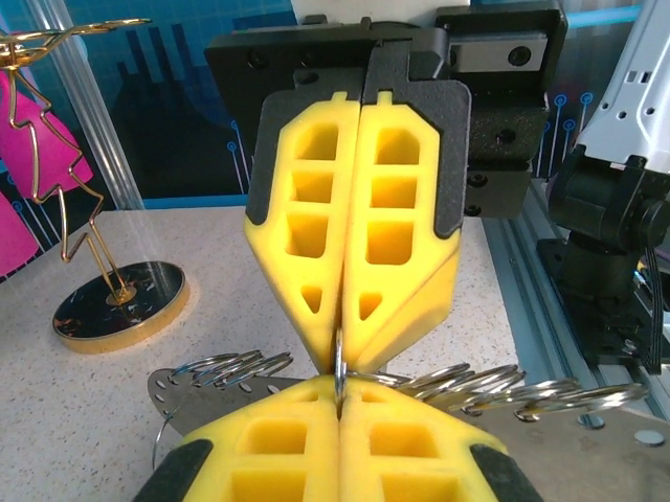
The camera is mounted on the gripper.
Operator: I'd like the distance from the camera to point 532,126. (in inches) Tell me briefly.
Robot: 5.0 inches from the camera.
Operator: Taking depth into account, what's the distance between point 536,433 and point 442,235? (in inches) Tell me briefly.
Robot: roughly 2.6 inches
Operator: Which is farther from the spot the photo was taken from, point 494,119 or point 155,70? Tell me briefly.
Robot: Point 155,70 is the more distant one.
